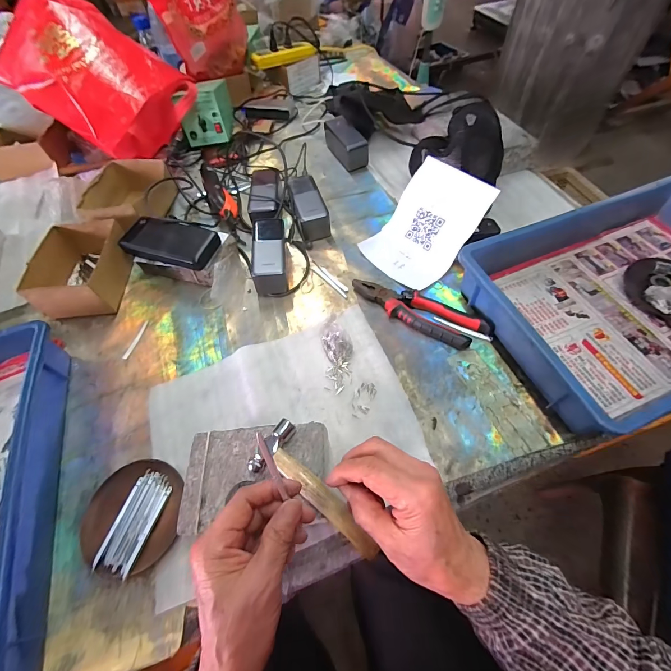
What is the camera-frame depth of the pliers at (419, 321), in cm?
51.4
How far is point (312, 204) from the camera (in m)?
0.606
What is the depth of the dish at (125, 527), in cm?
39.0
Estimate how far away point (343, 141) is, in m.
0.713
